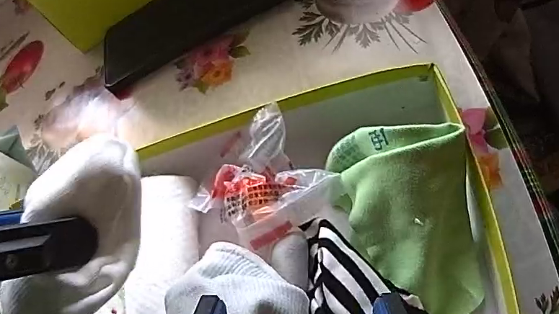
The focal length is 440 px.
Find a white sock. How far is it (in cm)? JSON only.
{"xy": [267, 312], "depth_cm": 16.2}
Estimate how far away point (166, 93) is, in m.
0.30
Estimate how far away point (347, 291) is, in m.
0.17
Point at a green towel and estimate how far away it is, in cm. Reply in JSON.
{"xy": [403, 175], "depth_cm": 17.3}
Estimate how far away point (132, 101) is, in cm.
30.5
